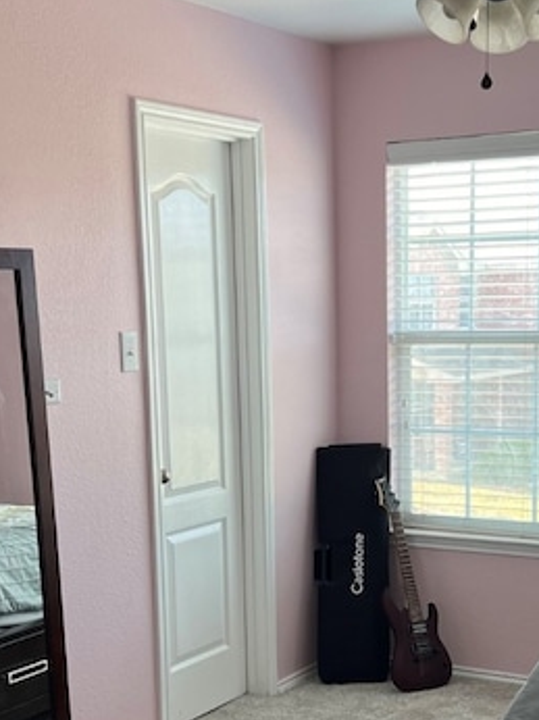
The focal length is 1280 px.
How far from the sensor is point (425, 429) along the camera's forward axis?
5174mm

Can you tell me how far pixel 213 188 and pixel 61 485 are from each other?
4.50 ft

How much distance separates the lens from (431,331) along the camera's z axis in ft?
16.9

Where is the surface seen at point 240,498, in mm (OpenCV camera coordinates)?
(-111, 525, 4857)

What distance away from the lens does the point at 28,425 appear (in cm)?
328

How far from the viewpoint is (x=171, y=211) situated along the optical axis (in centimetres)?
452

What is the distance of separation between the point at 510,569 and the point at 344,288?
4.34 feet

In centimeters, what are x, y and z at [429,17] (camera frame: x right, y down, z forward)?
(31, -64, 254)

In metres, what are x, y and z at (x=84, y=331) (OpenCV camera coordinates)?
(-0.56, -0.08, 3.99)

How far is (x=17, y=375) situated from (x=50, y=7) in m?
1.20

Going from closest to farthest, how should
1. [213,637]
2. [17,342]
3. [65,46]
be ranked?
[17,342] < [65,46] < [213,637]

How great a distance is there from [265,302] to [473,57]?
1.19 meters

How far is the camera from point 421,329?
5163mm

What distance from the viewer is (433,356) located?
5.14 m

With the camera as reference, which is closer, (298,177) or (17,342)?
(17,342)

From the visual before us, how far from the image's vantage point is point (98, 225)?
4066 millimetres

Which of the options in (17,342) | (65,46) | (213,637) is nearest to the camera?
(17,342)

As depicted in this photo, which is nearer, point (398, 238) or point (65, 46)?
point (65, 46)

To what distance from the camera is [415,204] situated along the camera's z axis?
5.16 m

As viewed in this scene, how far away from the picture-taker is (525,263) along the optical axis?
491 centimetres

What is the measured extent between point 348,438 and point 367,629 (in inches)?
32.0

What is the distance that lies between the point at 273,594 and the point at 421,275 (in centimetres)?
139
